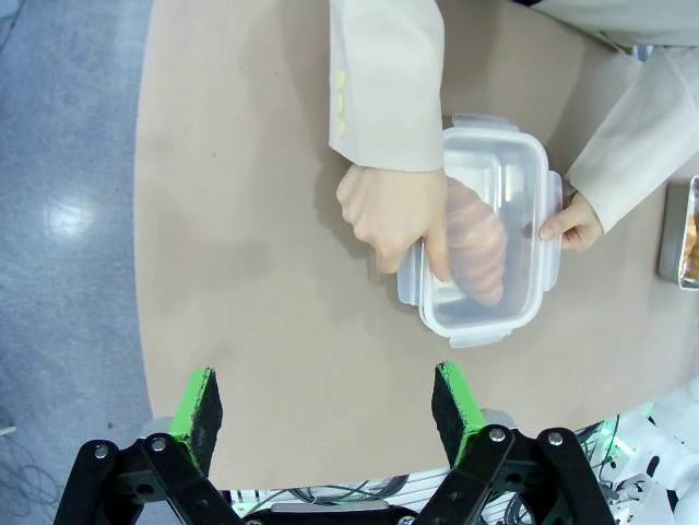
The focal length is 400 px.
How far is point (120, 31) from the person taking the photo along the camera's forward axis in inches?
40.19

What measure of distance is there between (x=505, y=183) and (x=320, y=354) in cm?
27.1

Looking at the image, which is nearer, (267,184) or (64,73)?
(267,184)

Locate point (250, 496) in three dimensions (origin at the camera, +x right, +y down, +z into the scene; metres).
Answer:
(-0.134, 0.333, 0.513)

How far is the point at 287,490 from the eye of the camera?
476 millimetres

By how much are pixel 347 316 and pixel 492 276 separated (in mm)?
156

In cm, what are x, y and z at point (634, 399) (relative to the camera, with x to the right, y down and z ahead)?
(53.8, 23.6, 56.3)

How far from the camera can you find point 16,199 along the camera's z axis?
1.049 meters

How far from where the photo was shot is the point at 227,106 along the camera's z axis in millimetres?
340

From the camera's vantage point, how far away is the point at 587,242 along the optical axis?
14.25 inches

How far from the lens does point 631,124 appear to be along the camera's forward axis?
1.020ft

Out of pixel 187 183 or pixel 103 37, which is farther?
pixel 103 37

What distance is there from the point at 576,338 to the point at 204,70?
0.564 meters

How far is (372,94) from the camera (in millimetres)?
257

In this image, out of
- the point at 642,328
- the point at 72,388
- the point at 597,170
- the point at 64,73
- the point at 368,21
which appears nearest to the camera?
the point at 368,21

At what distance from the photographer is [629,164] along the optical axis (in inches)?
12.41

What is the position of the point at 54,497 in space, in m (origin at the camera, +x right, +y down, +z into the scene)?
(-1.304, 1.025, 1.247)

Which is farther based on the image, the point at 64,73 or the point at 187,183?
the point at 64,73

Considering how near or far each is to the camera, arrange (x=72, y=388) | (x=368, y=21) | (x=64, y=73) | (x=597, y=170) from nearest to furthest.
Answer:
1. (x=368, y=21)
2. (x=597, y=170)
3. (x=64, y=73)
4. (x=72, y=388)

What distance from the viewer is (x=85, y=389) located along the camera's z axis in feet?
3.959

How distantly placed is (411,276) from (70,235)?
1.231 m

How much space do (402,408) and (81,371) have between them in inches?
50.23

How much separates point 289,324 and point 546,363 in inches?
13.82
